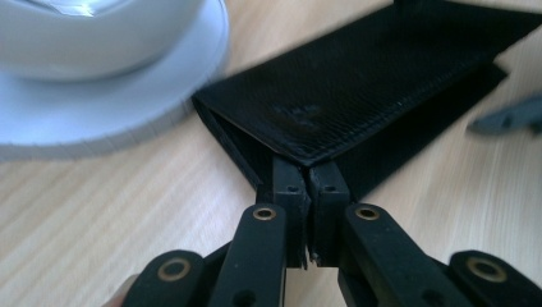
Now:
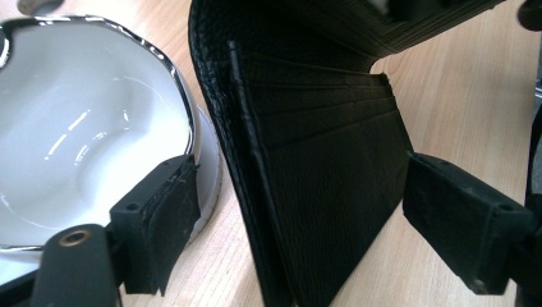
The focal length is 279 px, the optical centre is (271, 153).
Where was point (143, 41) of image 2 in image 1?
out of view
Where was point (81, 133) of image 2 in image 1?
out of view
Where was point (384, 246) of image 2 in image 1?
[424, 170]
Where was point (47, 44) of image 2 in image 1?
out of view
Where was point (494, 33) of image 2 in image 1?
out of view
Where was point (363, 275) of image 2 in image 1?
[397, 199]
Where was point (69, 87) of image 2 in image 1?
out of view
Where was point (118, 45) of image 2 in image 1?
out of view
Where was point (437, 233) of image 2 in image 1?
on the gripper
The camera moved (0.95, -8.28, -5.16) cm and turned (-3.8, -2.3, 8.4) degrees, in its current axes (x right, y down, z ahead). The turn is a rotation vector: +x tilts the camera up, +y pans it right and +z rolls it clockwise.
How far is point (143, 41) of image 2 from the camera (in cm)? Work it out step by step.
Same point in image 1: out of view, so can't triangulate
Estimated depth ≈ 16.4 cm
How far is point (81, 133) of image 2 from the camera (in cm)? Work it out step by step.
Same point in image 1: out of view, so can't triangulate
Estimated depth ≈ 20.7 cm
